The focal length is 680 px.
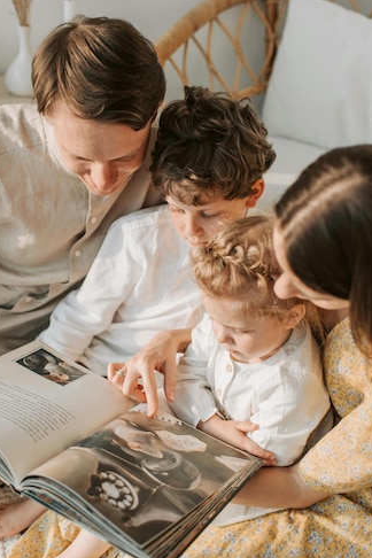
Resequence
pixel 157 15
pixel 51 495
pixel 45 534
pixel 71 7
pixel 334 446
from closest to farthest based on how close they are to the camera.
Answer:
1. pixel 51 495
2. pixel 334 446
3. pixel 45 534
4. pixel 71 7
5. pixel 157 15

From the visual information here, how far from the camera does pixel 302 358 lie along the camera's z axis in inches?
40.1

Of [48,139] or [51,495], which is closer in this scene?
[51,495]

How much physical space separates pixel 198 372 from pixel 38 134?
0.50m

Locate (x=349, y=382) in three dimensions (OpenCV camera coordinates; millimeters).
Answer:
(241, 153, 1010)

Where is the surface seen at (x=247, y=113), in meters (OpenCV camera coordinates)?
(0.11, -0.29, 1.18)

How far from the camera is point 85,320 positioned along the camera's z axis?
4.20 ft

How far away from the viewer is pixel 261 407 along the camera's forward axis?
103 centimetres

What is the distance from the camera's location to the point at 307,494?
3.29ft

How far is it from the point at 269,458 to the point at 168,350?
242mm

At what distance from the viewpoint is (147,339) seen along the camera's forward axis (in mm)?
1290

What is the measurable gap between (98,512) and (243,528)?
31cm

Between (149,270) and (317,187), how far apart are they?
59 cm

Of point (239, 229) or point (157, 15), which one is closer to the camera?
point (239, 229)

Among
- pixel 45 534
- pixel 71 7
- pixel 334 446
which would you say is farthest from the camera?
pixel 71 7

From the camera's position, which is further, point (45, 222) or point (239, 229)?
point (45, 222)

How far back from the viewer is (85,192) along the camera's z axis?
1255mm

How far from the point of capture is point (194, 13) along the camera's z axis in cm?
203

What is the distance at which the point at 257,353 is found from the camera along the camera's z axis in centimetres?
102

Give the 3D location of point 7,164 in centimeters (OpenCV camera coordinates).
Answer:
(-31, -20, 118)

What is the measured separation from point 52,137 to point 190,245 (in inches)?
12.0

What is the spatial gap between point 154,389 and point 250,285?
0.74 ft

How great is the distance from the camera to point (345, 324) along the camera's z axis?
3.35ft
